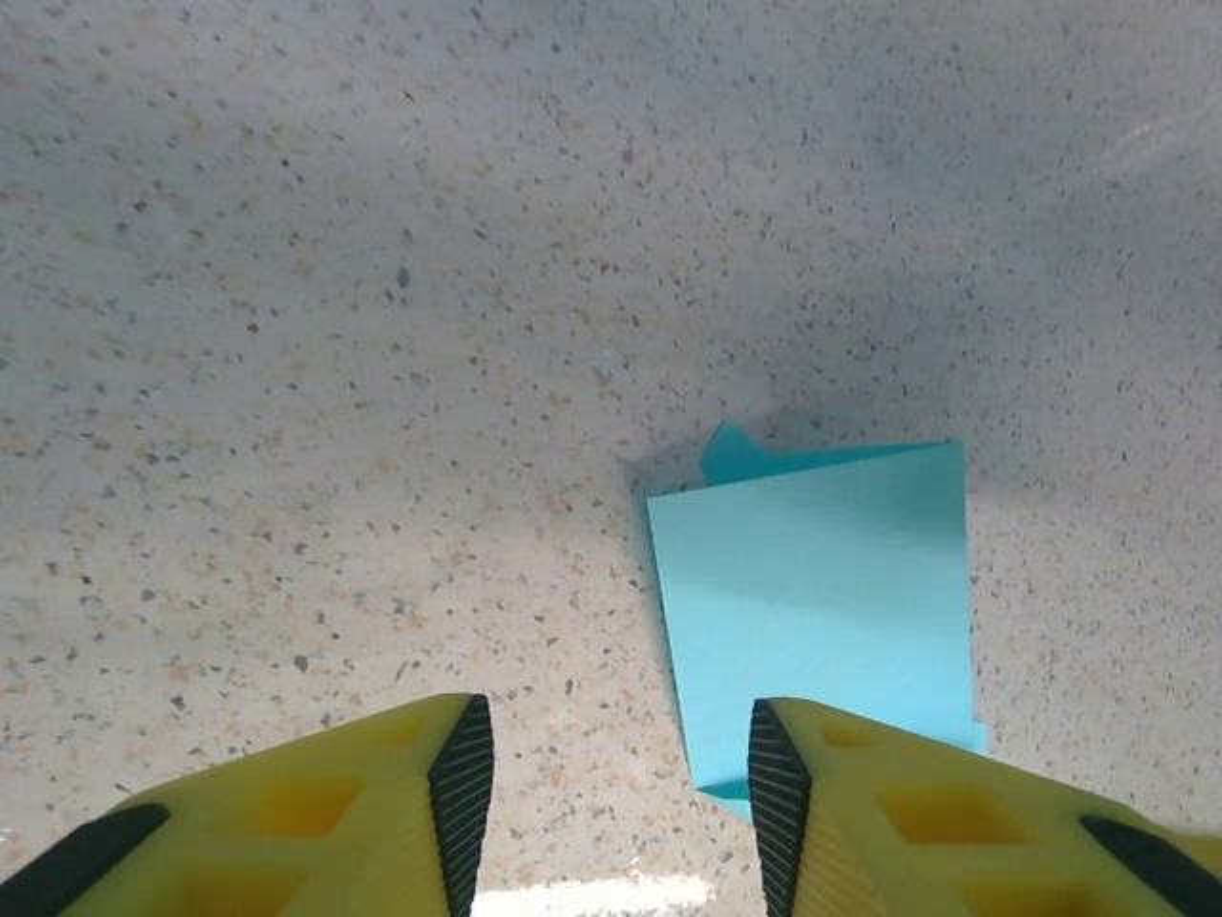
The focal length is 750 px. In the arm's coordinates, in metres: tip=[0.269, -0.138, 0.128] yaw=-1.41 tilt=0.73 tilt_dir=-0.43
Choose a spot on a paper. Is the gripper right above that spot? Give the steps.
Paper: pixel (812, 572)
Where the gripper would land: (427, 631)
Offset right in the picture ~ 0.105 m
Offset up in the picture ~ 0.015 m
Picture right, in the arm's axes = (cos(yaw), sin(yaw)) = (cos(-1.41), sin(-1.41)) = (0.160, -0.987)
Picture up, in the arm's axes = (-sin(yaw), cos(yaw)) = (0.987, 0.160)
Move = offset right * picture right + offset up * picture up = 0.105 * (0.160, -0.987) + 0.015 * (0.987, 0.160) = (0.032, -0.101) m
New position = tip + move = (0.269, -0.138) + (0.032, -0.101) = (0.301, -0.239) m
Distance to move = sqrt(0.032**2 + (-0.101)**2) = 0.106 m
Lined up (within 0.02 m)? 0.106 >= 0.02, so no
